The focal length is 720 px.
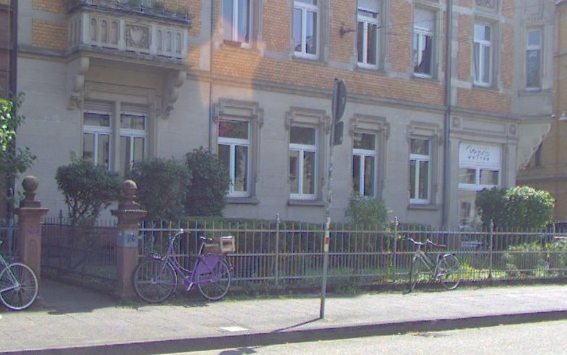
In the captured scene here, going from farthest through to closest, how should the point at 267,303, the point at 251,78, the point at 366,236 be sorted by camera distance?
the point at 251,78 > the point at 366,236 > the point at 267,303

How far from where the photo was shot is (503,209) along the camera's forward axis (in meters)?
22.1

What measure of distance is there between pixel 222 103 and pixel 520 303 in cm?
965

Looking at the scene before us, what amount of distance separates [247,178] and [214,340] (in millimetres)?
11459

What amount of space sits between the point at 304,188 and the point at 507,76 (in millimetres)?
9836

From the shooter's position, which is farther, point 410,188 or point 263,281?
point 410,188

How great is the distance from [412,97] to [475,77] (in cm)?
351

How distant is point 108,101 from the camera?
57.8 feet

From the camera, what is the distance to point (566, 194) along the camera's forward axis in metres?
50.4

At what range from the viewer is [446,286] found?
1483 centimetres

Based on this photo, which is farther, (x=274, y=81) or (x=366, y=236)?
(x=274, y=81)

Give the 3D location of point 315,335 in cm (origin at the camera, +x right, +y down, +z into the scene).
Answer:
(42, 210, 998)

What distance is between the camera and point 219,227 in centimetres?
1299

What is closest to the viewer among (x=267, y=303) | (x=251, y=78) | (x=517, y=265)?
(x=267, y=303)

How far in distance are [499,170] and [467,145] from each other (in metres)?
1.77

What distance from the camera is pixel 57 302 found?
1024cm

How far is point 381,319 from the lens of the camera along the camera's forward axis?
11.0 metres

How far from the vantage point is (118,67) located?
57.6 feet

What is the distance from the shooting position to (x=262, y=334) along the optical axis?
376 inches

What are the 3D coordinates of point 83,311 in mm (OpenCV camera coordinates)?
(-2808, 1806, 9681)

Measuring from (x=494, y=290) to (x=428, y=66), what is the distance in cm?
1174

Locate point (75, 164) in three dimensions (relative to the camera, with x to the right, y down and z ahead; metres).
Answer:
(-4.05, -0.25, 13.54)

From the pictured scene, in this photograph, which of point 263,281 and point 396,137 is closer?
point 263,281
